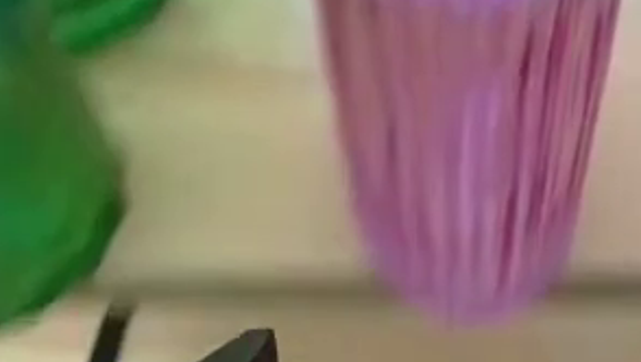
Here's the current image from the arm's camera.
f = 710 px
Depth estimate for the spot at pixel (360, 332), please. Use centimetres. 29.1 cm
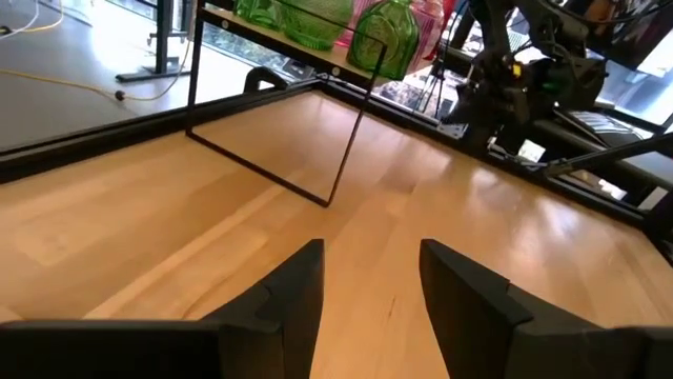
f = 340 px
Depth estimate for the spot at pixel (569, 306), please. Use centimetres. 36.4 cm
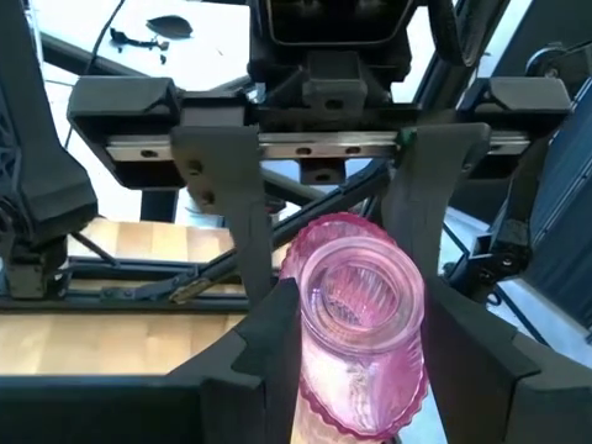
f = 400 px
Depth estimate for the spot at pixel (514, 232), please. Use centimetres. 56.1 cm
